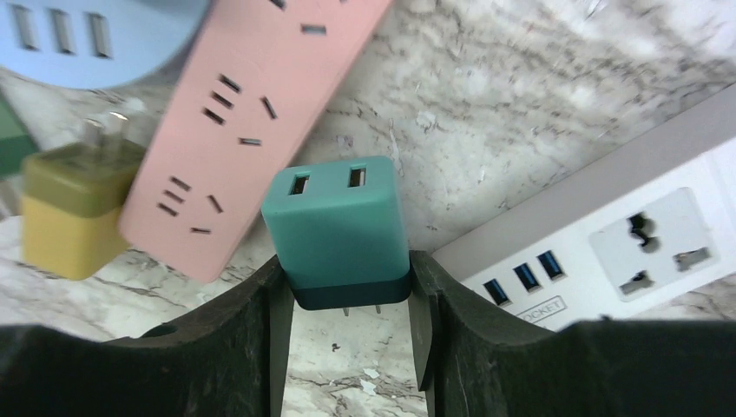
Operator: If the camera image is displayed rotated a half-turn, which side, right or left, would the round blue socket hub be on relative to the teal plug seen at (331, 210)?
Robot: Right
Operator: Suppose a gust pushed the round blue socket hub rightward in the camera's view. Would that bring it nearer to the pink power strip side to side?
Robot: Yes
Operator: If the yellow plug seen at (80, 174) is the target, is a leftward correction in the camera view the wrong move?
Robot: No
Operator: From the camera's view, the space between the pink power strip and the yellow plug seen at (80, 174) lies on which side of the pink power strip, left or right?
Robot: Left
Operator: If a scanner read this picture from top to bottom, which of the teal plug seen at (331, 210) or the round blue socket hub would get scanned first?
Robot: The round blue socket hub
